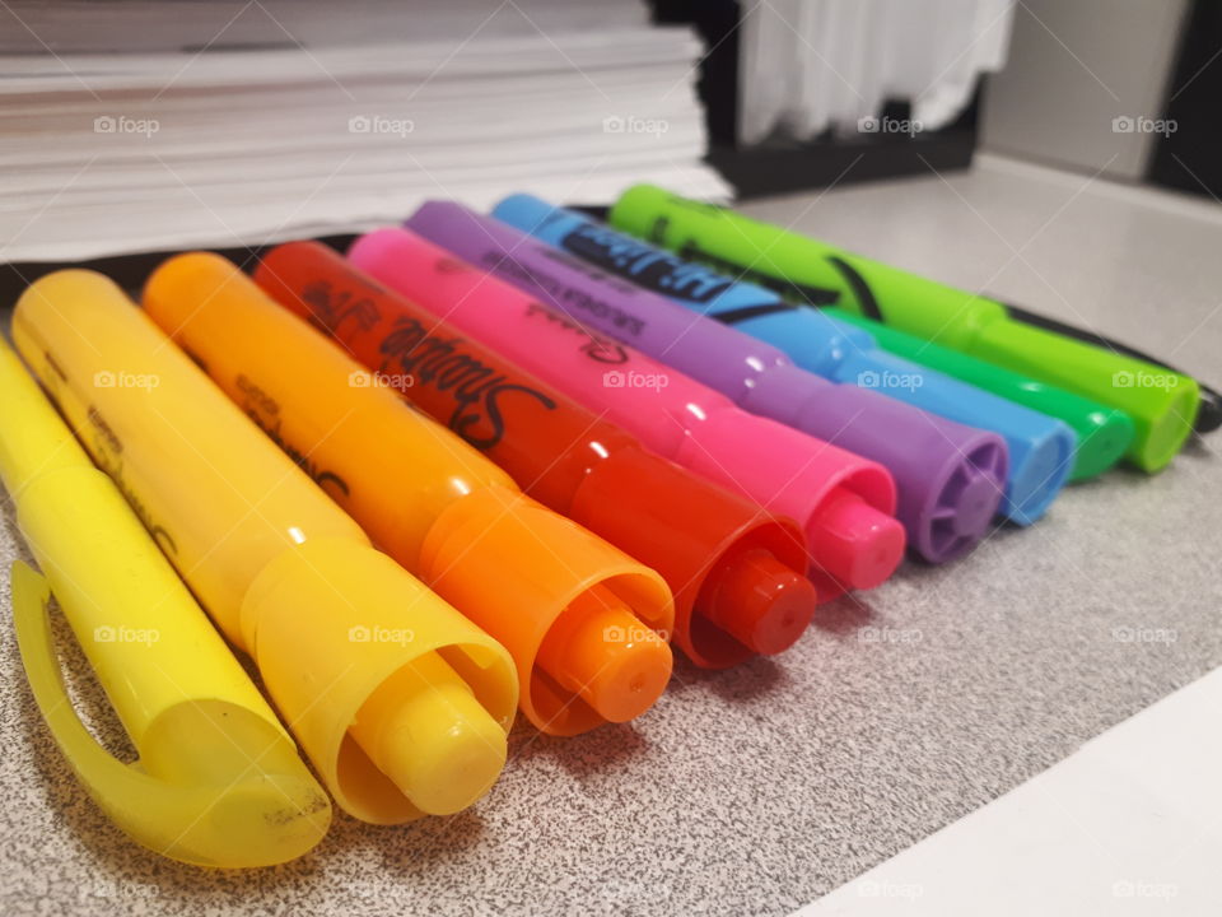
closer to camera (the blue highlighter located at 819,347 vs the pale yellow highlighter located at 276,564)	the pale yellow highlighter
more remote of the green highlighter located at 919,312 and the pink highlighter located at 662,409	the green highlighter
